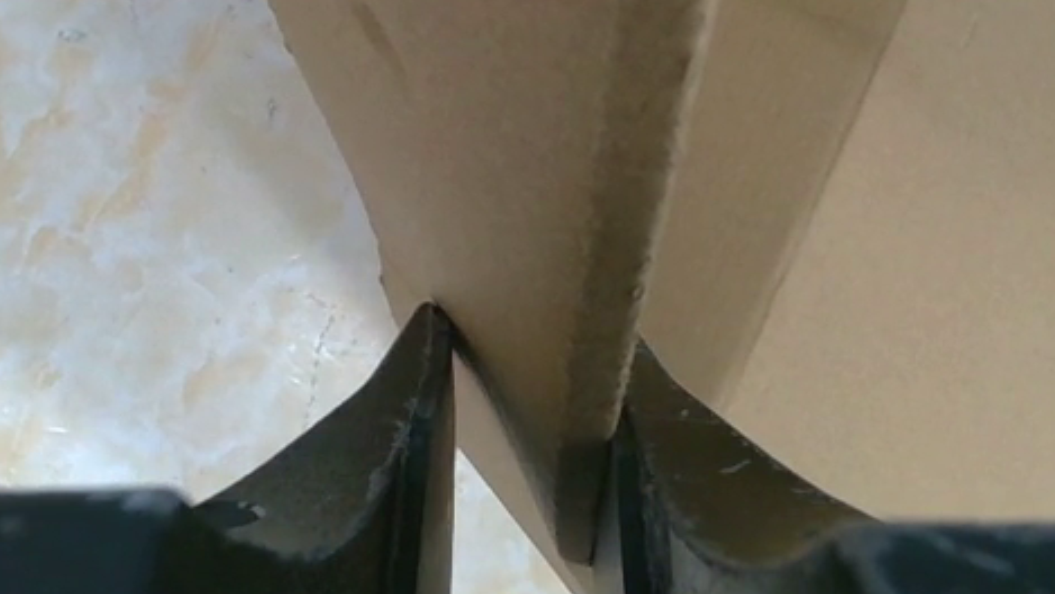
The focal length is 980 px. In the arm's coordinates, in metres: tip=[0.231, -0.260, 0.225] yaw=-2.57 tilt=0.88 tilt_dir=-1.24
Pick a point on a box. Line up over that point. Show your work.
Box: at (799, 88)
Spot straight below the gripper: (363, 241)
Offset right in the image ≈ 0.098 m
Offset up in the image ≈ 0.047 m
Image right, in the arm's axes = (cos(yaw), sin(yaw)) = (cos(-2.57), sin(-2.57)) = (-0.841, -0.541)
Image up, in the arm's axes = (-sin(yaw), cos(yaw)) = (0.541, -0.841)
Move = offset right * image right + offset up * image up = 0.098 * (-0.841, -0.541) + 0.047 * (0.541, -0.841) = (-0.057, -0.093) m
Goal = tip + move = (0.231, -0.260) + (-0.057, -0.093) = (0.174, -0.353) m
Distance to move = sqrt((-0.057)^2 + (-0.093)^2) = 0.109 m
Lined up before moving (within 0.02 m)? 0.109 >= 0.02, so no
